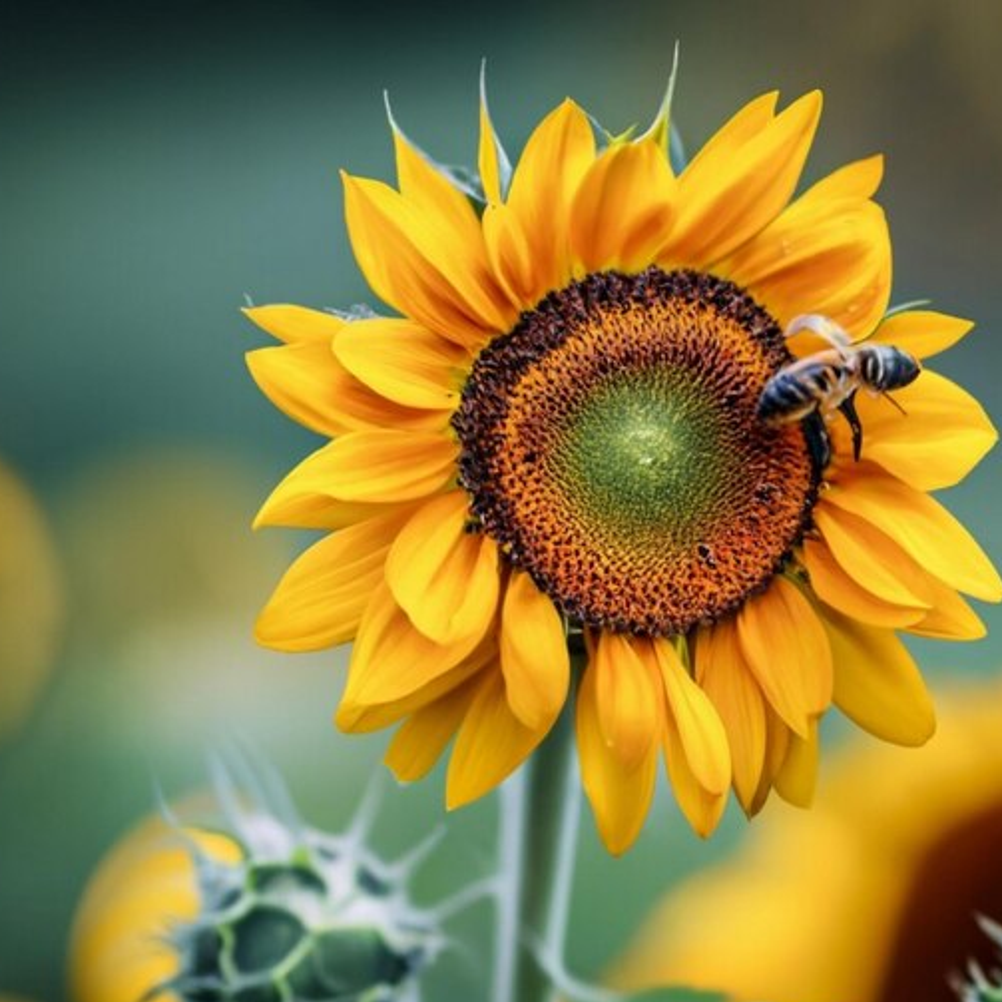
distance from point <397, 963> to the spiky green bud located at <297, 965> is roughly 11mm
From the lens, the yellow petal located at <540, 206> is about 255mm away.
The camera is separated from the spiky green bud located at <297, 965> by 273mm.
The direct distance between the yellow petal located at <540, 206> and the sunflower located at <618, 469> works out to 27mm.
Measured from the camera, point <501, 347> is 263mm away.
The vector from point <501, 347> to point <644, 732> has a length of 38mm.
